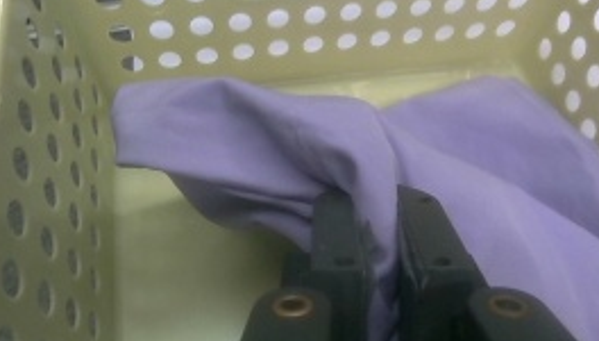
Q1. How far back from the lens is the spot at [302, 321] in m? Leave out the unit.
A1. 0.066

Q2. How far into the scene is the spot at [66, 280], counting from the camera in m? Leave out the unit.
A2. 0.140

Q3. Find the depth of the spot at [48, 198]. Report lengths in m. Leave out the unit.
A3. 0.139

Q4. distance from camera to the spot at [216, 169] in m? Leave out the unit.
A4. 0.108

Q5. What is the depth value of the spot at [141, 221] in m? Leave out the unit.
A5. 0.196

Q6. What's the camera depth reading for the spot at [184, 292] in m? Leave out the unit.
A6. 0.182

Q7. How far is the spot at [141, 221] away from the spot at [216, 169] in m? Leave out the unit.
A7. 0.100

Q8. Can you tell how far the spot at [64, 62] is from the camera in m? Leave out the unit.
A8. 0.170

